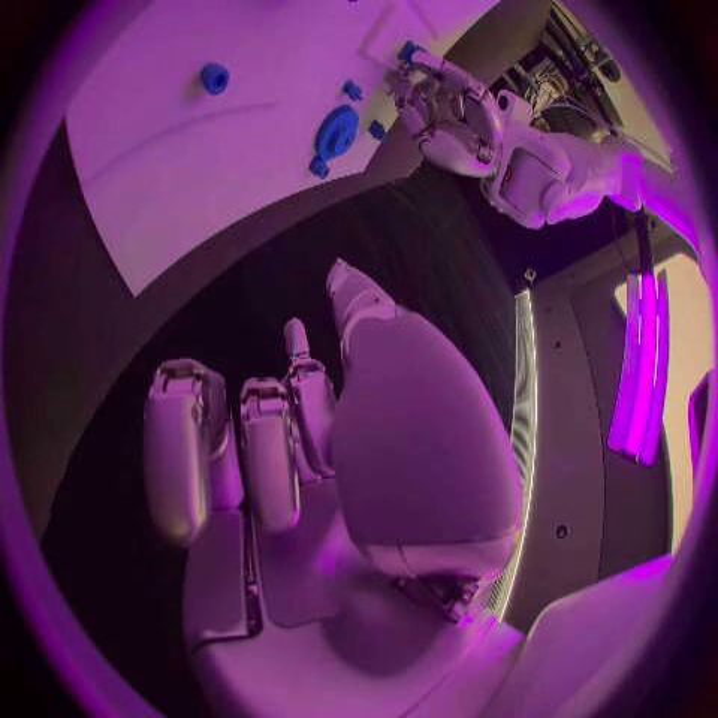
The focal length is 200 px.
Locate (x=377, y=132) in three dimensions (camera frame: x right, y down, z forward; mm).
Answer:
(34, -259, 220)

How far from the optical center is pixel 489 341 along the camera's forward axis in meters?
1.298

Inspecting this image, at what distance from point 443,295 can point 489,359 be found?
582 millimetres

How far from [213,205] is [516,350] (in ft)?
7.554

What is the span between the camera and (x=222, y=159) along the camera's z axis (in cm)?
10.9

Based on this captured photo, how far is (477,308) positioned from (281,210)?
143.9 cm

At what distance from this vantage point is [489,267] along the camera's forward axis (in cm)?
165.3

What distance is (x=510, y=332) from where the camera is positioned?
1.633 meters

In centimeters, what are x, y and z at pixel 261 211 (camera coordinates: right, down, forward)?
(-11.6, -14.7, 21.3)

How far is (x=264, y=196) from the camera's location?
189 mm

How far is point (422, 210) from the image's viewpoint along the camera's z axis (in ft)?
3.724

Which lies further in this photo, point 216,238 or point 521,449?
point 521,449

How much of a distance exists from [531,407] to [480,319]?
0.818 metres

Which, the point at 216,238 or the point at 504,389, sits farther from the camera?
the point at 504,389

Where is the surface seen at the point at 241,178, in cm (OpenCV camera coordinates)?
(-10.4, -13.3, 14.2)

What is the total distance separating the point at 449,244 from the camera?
1.236 m

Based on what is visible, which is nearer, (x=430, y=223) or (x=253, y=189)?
(x=253, y=189)

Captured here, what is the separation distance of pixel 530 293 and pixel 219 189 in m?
2.908

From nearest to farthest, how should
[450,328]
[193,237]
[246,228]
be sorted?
[193,237] < [246,228] < [450,328]

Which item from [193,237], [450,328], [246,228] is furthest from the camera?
[450,328]

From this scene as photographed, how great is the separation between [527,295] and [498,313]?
0.938m

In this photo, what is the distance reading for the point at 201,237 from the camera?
0.504ft

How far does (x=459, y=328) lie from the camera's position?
3.572ft
